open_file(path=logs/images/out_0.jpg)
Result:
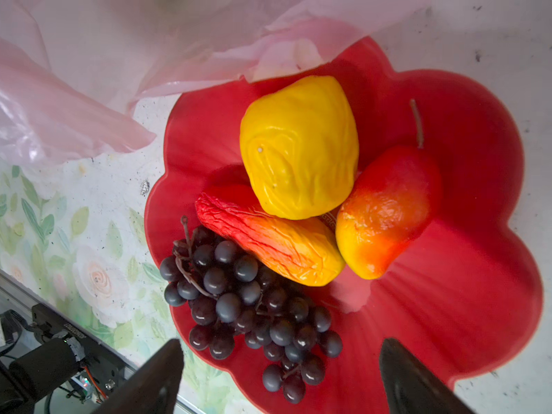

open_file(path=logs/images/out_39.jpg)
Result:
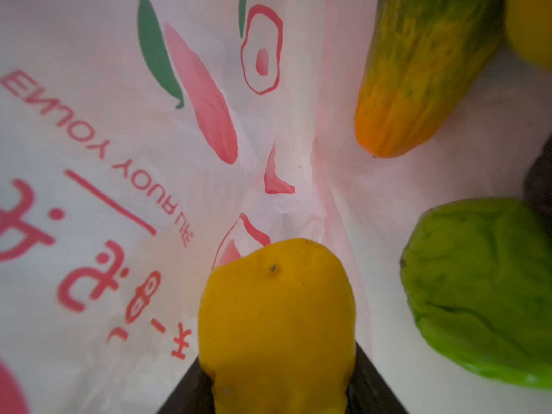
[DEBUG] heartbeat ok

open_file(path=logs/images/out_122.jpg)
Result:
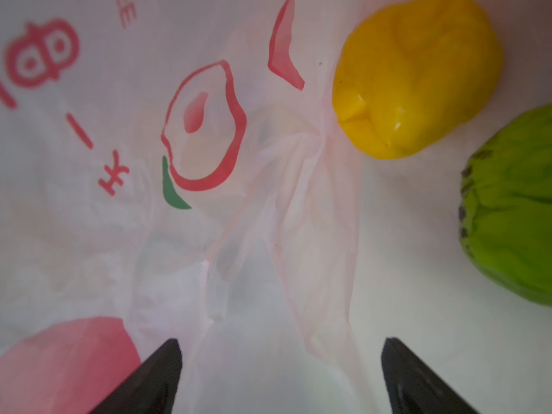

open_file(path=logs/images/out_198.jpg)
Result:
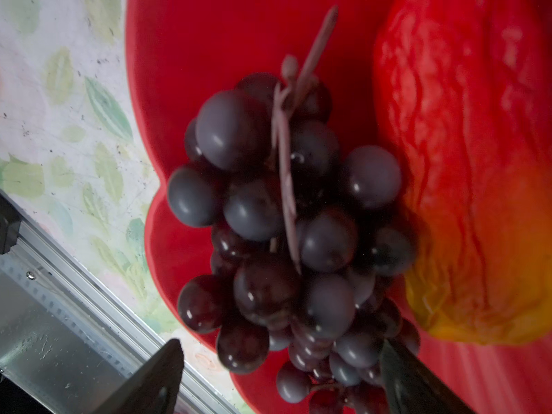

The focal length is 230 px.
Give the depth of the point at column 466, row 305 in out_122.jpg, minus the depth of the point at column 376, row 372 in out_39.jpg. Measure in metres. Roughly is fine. 0.08 m.
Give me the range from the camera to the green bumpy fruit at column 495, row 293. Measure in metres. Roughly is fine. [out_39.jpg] 0.07 m.
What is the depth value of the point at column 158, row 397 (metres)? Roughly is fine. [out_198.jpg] 0.07 m.
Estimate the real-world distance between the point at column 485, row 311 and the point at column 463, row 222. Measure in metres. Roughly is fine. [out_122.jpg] 0.08 m.
